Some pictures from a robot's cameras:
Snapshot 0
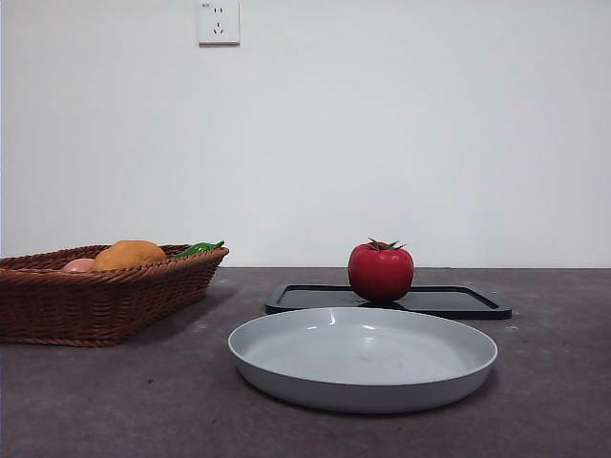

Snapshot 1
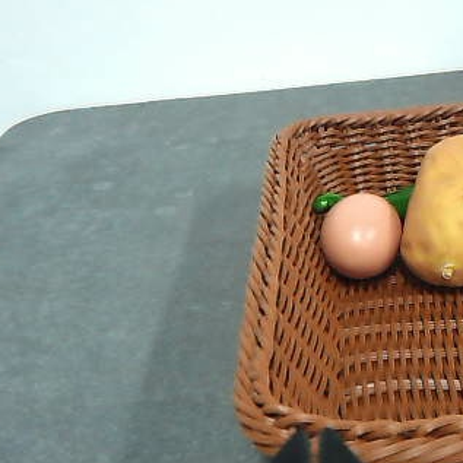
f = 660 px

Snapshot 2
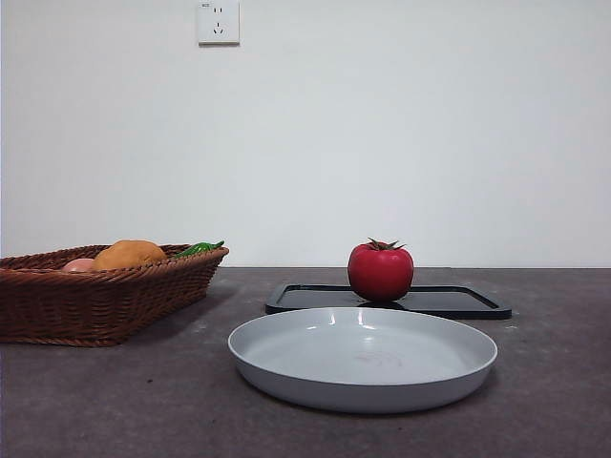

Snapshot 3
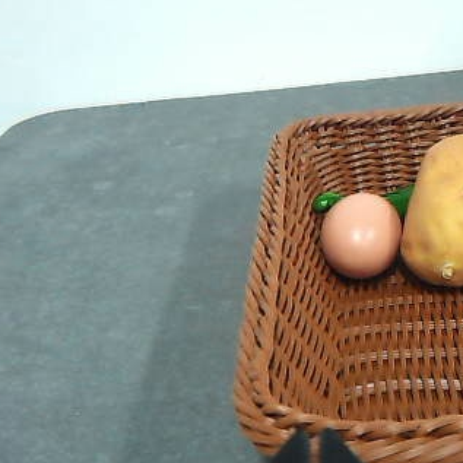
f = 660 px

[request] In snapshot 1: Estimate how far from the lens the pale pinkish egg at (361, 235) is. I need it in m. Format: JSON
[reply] {"answer_m": 0.337}
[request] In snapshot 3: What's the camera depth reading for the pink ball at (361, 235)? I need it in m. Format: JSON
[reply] {"answer_m": 0.337}
